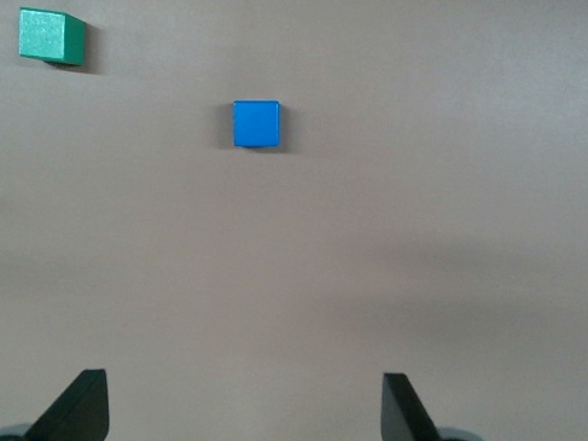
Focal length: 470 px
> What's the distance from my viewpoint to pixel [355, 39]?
54.1 cm
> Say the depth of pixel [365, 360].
63.1 cm
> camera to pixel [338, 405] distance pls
64.4 cm
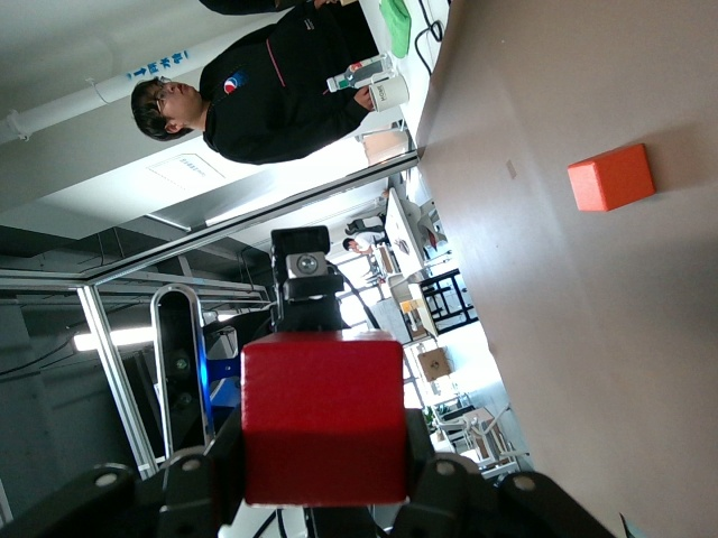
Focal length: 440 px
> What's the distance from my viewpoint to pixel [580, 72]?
44.5 cm
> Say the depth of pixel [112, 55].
261.2 cm
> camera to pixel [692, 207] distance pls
36.4 cm
